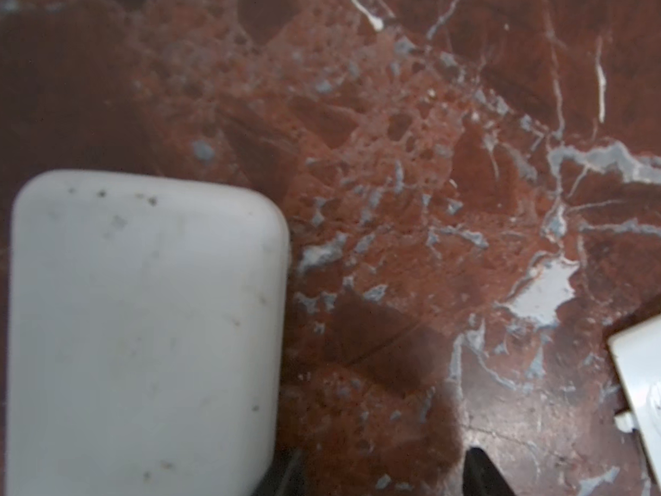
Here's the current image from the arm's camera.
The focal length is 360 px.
Report the point-to-point distance between pixel (304, 382) and pixel (446, 276). Answer in cm. A rough figure will do.
=> 5 centimetres
distance camera pixel (420, 289)
Answer in cm. A rough figure will do.
=> 9 centimetres
Straight-line distance, pixel (415, 60) to pixel (150, 336)? Answer in cm. A rough figure will do.
=> 9 centimetres
Depth estimate for pixel (406, 68), please. Answer in cm. A rough figure will do.
=> 9 centimetres
what depth is pixel (304, 382) at
Answer in cm. A rough figure will do.
=> 10 centimetres
How far does the camera sit from pixel (274, 404)? Answer in cm. A rough figure will do.
=> 9 centimetres
If I drew a straight line from pixel (420, 289) to pixel (406, 68), how long would it be? Answer in cm. A rough figure will do.
=> 5 centimetres
